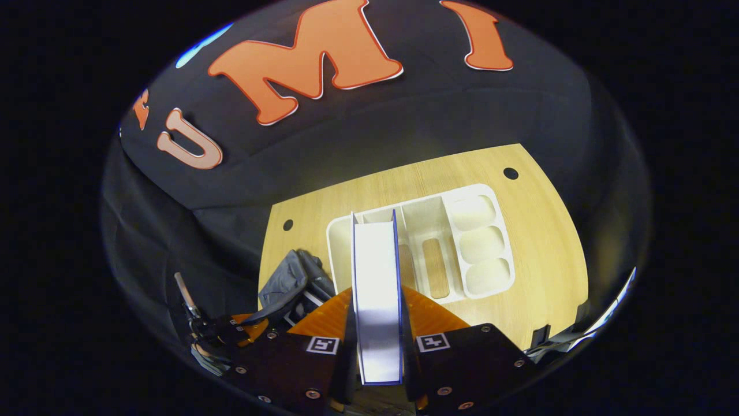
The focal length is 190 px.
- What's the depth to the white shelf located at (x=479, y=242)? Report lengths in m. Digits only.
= 0.291
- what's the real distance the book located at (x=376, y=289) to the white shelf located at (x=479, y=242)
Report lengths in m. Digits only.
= 0.253
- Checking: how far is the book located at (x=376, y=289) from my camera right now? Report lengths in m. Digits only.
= 0.125
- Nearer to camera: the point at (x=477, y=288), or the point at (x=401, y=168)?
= point at (x=477, y=288)
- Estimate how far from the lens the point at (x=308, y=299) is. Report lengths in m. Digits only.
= 0.455
